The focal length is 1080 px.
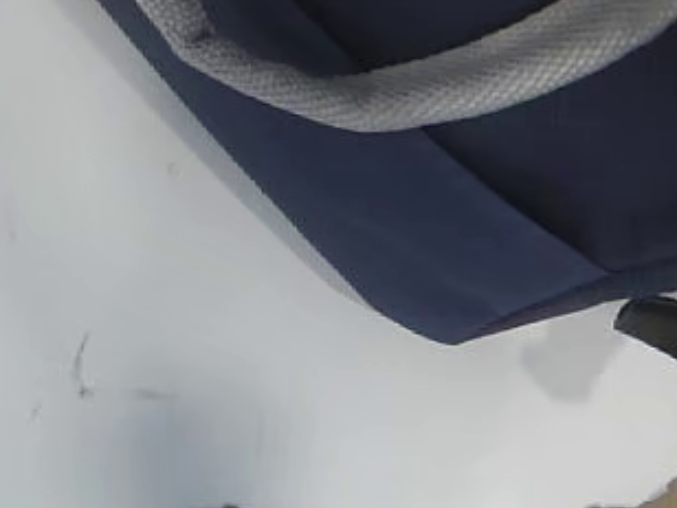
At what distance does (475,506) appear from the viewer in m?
0.41

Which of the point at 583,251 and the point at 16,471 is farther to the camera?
the point at 16,471

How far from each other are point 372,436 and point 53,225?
5.28 inches

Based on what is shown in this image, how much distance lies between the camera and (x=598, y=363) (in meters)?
0.43

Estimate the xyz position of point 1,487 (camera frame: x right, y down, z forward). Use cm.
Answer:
(-10.7, 7.4, 34.9)

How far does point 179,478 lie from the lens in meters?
0.37

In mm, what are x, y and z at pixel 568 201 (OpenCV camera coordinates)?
(53, -12, 247)

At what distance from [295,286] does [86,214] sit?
0.251 ft

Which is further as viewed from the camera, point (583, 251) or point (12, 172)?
point (12, 172)

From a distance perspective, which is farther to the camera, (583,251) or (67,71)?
(67,71)

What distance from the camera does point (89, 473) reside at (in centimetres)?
35.9

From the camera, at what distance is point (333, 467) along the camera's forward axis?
1.272 ft

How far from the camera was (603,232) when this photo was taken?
9.77 inches

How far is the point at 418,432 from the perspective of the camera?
1.316 feet

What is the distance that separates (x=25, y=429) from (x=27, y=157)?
0.293 ft

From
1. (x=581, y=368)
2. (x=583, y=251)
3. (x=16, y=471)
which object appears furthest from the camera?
(x=581, y=368)

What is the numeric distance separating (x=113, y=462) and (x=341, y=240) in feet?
0.35

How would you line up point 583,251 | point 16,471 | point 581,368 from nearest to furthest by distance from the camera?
1. point 583,251
2. point 16,471
3. point 581,368

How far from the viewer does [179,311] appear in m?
0.38

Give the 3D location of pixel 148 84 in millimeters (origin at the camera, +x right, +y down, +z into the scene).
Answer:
(-66, -58, 382)

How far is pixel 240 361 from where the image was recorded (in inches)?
15.00

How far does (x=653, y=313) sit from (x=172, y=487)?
17.0 cm

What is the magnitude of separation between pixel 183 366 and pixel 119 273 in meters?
0.04
